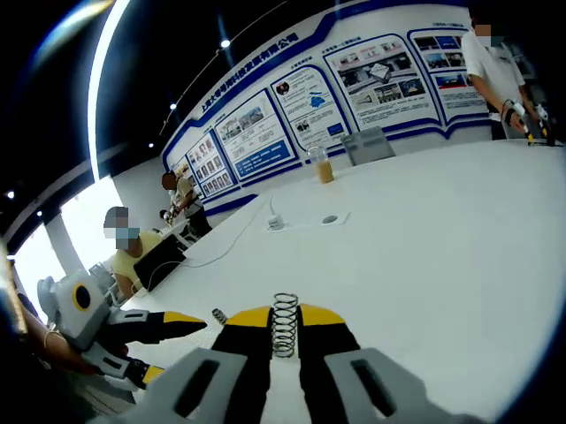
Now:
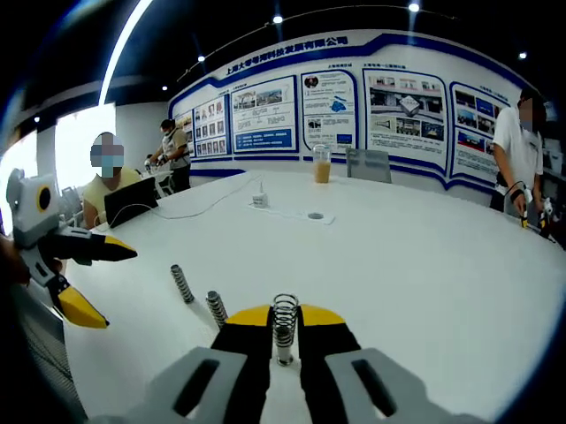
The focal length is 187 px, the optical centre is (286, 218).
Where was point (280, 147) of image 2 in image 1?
[280, 159]
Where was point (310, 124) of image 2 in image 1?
[299, 127]
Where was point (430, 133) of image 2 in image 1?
[410, 91]
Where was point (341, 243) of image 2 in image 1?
[359, 237]
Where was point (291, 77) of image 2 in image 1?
[262, 91]
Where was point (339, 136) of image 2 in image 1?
[329, 129]
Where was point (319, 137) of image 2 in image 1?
[312, 137]
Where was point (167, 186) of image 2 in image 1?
[189, 234]
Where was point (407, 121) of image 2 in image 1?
[384, 88]
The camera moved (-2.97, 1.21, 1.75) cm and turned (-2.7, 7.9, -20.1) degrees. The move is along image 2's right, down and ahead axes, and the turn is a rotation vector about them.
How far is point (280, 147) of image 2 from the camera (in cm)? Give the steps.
Match in image 1: (280, 159)
Lens distortion: small
Without the rotation = (280, 159) rotated by (2.7, -7.9, 20.1) degrees = (277, 146)
Disparity in x = 277 - 280 = -3 px, too small to triangulate
Depth ≈ 238.6 cm
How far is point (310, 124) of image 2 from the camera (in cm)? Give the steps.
Match in image 1: (299, 127)
Lens distortion: too large to triangulate
Depth ≈ 204.6 cm
